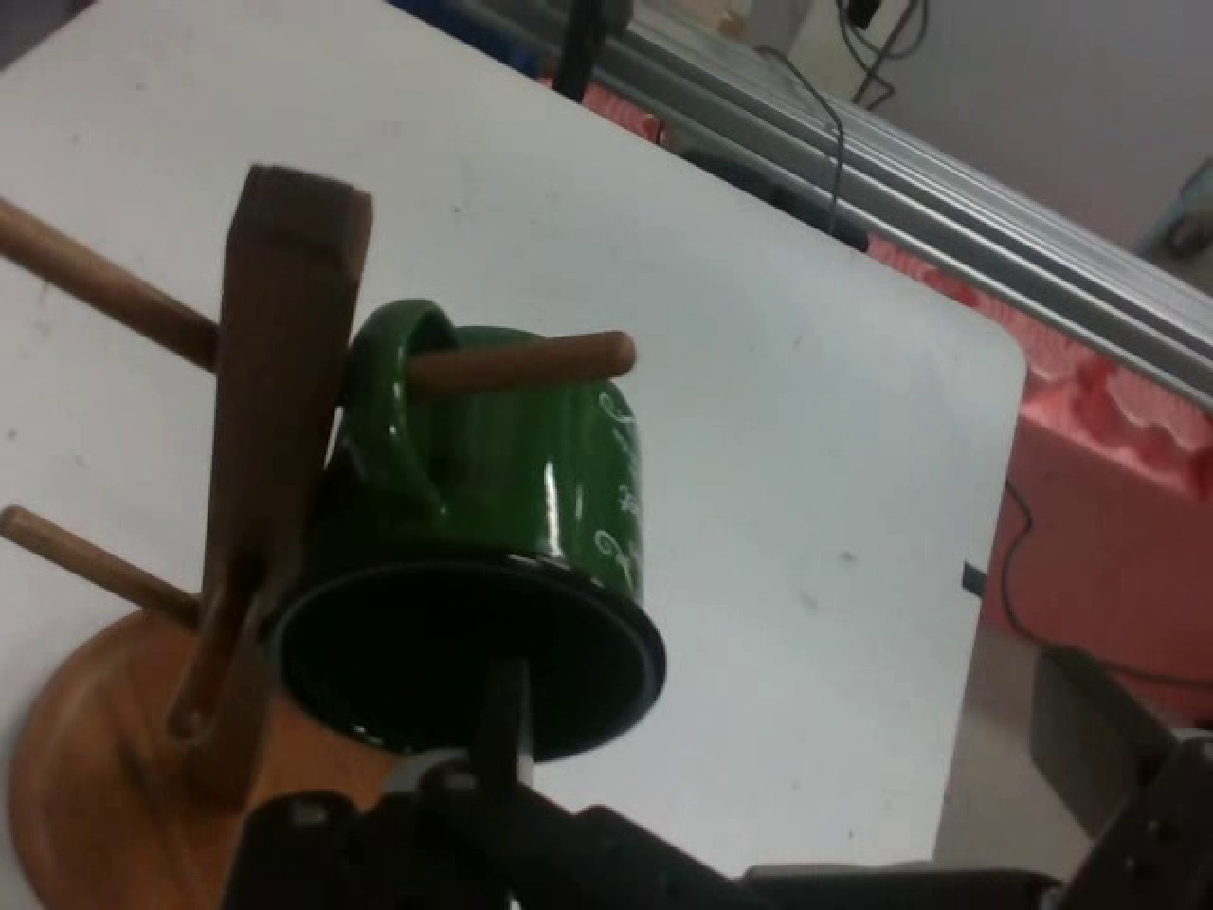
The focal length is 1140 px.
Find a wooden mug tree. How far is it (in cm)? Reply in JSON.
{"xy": [148, 711], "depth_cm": 45.4}
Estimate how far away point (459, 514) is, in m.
0.244
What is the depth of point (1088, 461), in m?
1.135
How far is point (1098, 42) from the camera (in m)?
1.006
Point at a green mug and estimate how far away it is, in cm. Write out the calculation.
Pixel: (474, 535)
Edges: (319, 499), (639, 592)
Size in pixels = sqrt((639 - 319)^2 + (592 - 499)^2) = 333 px
True size: about 7.5 cm
Depth = focal length * true size / size in pixels = 1140 * 7.5 / 333 = 25.7 cm
